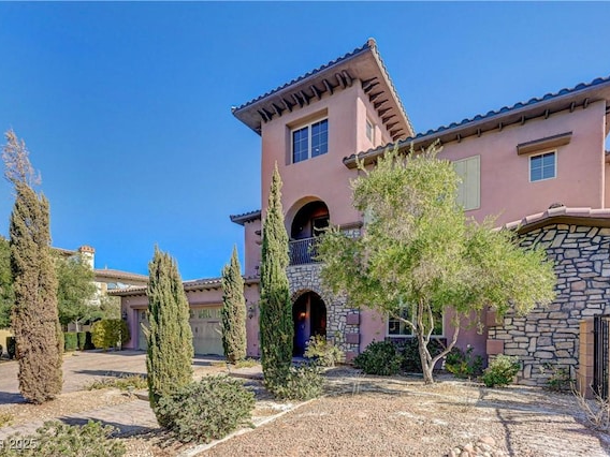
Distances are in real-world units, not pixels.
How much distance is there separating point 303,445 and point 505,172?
954cm

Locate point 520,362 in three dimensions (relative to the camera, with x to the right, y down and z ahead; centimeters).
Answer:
(539, 334, 798)

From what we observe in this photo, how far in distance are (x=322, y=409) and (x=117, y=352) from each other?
17.3 meters

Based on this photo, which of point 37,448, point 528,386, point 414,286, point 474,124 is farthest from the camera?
point 474,124

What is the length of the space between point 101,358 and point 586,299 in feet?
64.4

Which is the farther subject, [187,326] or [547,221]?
[547,221]

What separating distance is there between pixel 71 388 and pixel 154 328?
6438 millimetres

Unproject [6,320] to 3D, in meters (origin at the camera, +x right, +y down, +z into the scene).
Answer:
(-14.35, 4.43, 16.56)

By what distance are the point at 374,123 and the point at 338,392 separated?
10693 mm

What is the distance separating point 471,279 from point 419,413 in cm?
273

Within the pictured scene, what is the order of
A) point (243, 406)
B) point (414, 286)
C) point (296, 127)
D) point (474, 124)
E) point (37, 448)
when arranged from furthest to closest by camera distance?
point (296, 127)
point (474, 124)
point (414, 286)
point (243, 406)
point (37, 448)

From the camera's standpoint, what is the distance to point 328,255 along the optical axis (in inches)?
299

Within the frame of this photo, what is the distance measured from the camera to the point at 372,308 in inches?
297

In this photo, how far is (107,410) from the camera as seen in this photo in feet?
24.9

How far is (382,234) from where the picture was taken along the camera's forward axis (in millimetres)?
6759

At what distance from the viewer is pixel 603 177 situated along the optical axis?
28.2ft

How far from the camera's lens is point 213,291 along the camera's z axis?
16.7 m

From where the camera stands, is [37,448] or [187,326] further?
[187,326]

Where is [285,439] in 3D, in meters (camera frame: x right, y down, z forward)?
(-0.28, 2.99, 4.68)

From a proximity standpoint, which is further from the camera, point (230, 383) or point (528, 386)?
point (528, 386)

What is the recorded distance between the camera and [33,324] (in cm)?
841

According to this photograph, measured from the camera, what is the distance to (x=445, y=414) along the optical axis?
554 cm

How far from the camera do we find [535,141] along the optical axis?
9340 millimetres
